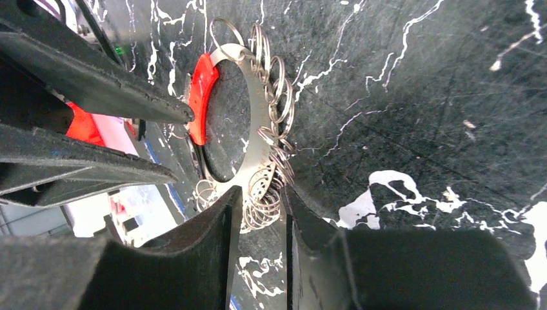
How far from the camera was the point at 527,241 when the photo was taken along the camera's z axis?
0.085 m

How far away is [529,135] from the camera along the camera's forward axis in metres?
0.075

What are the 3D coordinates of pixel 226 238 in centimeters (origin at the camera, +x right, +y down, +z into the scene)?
(-1.7, 3.0, 10.3)

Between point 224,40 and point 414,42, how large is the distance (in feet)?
0.353

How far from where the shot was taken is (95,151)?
0.118 meters

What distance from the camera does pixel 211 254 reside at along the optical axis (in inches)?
3.02

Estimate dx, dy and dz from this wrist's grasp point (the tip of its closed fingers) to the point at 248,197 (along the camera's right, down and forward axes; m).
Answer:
(-0.010, 0.009, 0.044)

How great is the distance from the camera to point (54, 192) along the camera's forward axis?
0.146 metres

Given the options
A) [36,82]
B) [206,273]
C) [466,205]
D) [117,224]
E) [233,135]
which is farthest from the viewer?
[117,224]

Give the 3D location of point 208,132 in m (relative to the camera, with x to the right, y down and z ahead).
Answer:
(-0.052, -0.020, 0.219)

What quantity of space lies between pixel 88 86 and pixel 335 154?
0.124 metres

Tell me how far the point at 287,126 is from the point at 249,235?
11.8 centimetres

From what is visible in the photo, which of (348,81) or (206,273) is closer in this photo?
(206,273)

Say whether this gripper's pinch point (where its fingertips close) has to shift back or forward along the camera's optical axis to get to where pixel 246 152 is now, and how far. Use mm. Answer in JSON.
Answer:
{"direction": "forward", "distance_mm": 31}

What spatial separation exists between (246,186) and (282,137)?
0.209 ft

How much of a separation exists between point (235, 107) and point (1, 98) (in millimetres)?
114

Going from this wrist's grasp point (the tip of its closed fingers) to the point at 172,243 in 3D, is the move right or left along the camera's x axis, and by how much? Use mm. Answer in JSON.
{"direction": "left", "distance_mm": 19}

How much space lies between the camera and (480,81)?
0.260ft

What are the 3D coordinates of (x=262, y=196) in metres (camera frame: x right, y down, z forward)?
(-0.008, 0.024, 0.180)

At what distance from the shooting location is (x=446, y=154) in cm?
9.3

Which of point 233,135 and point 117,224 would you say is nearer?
point 233,135

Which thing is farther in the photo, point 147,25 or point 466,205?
point 147,25

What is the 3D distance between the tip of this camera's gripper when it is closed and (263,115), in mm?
41

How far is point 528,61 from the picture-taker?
7.0 centimetres

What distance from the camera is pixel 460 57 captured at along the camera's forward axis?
8.1 centimetres

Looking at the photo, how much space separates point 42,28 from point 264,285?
22.6 cm

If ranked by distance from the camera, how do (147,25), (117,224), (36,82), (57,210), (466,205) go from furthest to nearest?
(57,210) > (117,224) > (147,25) > (36,82) > (466,205)
